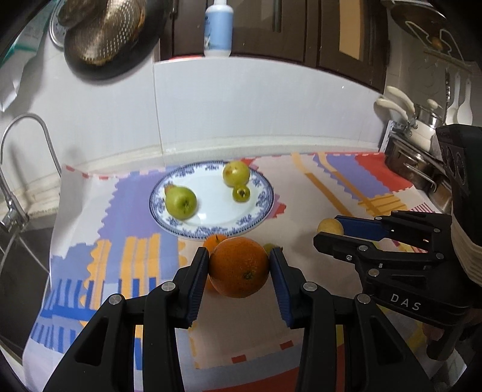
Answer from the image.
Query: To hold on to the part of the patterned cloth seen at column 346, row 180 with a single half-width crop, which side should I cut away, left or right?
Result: left
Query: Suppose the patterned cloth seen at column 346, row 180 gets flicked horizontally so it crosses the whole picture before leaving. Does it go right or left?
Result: left
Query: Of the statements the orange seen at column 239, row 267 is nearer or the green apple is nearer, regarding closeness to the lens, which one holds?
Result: the orange is nearer
